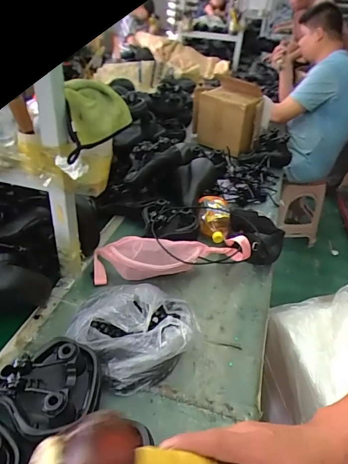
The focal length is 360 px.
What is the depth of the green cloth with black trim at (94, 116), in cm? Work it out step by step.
Edges: (72, 79), (72, 164)
Actual size ≈ 18.6 cm
Size in the image = 164 - 79 = 85 px
Distance = focal length * actual size / size in the image = 360 * 18.6 / 85 = 78.8 cm
